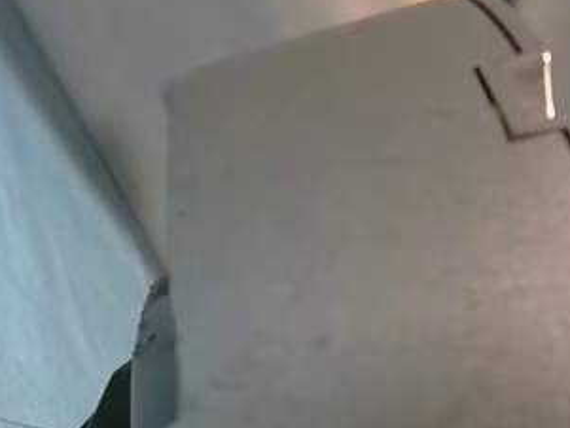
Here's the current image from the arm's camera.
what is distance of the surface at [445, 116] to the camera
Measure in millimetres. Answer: 70
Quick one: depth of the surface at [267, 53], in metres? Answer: 0.083
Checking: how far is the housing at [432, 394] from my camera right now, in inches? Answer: 2.3
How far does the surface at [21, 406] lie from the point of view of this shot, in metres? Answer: 0.303
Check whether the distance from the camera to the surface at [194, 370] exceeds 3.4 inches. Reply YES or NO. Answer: NO.
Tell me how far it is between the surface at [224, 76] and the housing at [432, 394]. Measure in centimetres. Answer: 4.1
